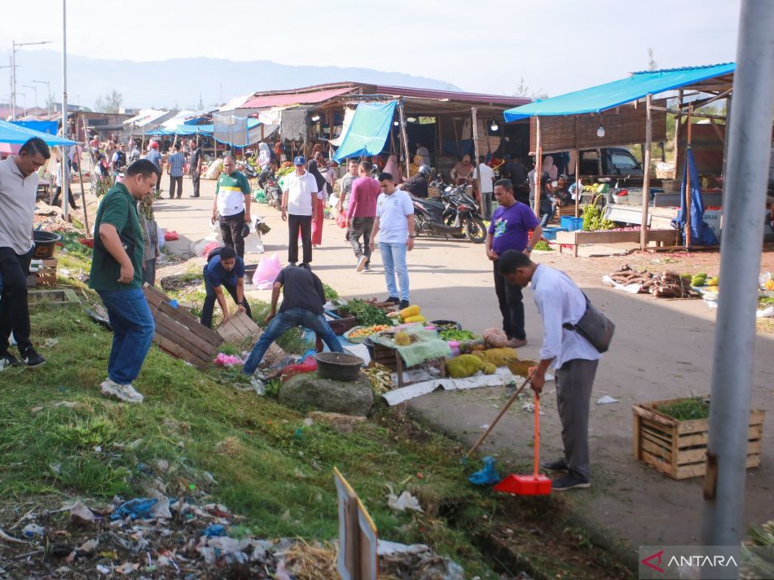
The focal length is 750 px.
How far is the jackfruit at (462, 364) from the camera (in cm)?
750.8
